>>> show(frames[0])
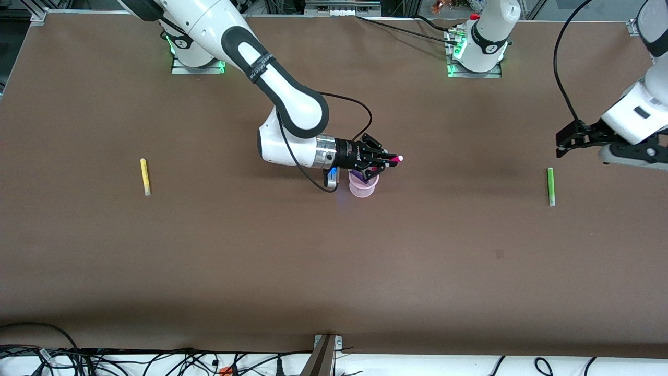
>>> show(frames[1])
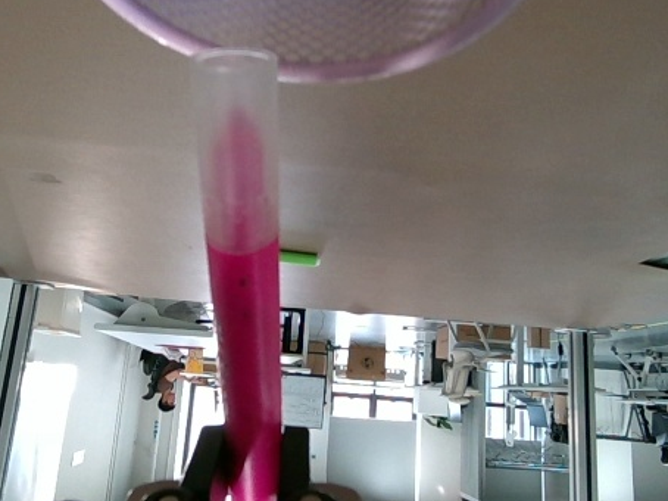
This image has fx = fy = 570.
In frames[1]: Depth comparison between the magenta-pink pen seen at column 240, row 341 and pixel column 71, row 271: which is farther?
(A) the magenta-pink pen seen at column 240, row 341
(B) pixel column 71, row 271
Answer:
(B) pixel column 71, row 271
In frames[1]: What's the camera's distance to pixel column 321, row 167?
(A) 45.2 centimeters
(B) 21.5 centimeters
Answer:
(A) 45.2 centimeters
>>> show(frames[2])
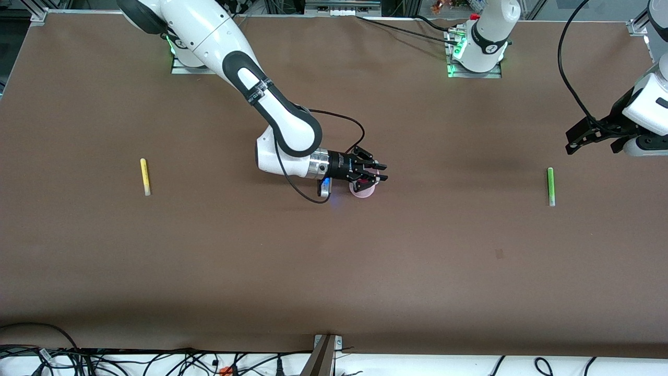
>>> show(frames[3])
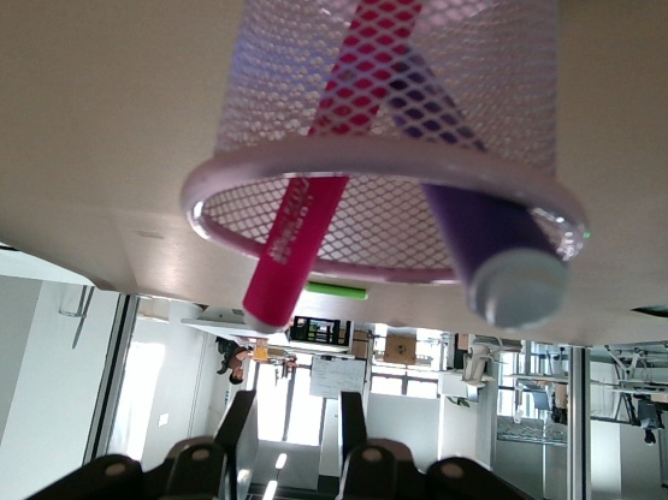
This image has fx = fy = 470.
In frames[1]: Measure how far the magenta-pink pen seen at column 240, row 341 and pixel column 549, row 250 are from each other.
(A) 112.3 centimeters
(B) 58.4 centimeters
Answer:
(B) 58.4 centimeters
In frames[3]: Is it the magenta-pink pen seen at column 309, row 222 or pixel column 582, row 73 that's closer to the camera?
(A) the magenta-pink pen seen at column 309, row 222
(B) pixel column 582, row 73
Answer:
(A) the magenta-pink pen seen at column 309, row 222
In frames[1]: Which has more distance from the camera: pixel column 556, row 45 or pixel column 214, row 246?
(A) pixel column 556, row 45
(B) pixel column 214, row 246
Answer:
(A) pixel column 556, row 45
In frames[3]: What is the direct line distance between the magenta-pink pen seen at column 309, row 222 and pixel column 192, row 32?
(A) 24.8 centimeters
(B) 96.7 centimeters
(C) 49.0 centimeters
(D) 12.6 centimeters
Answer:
(D) 12.6 centimeters
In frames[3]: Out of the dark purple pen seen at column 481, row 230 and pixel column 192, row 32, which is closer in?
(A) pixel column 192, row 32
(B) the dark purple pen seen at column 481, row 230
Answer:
(B) the dark purple pen seen at column 481, row 230
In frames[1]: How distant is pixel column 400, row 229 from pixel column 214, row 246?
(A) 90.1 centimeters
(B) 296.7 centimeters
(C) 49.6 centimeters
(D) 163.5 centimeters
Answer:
(C) 49.6 centimeters
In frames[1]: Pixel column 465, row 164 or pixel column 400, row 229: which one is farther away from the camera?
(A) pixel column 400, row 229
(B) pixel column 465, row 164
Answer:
(A) pixel column 400, row 229
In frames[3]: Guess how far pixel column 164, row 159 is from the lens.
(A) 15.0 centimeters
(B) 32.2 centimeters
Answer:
(B) 32.2 centimeters
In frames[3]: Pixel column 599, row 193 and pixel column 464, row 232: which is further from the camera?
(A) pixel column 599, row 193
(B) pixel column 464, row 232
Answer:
(A) pixel column 599, row 193
